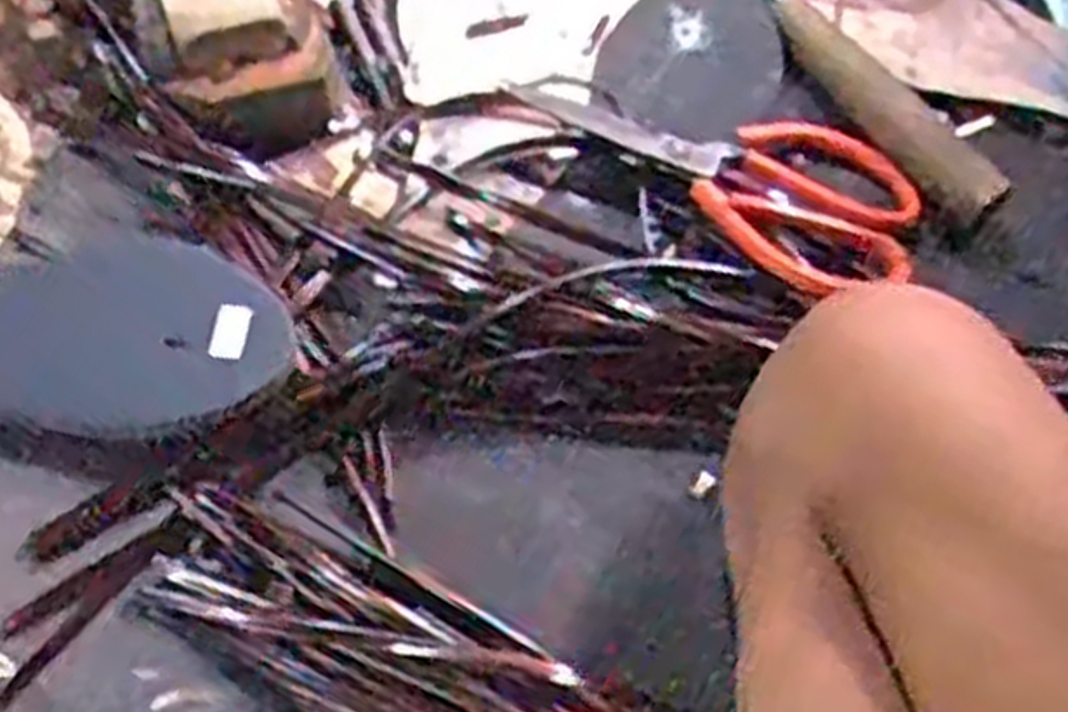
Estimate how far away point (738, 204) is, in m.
0.654
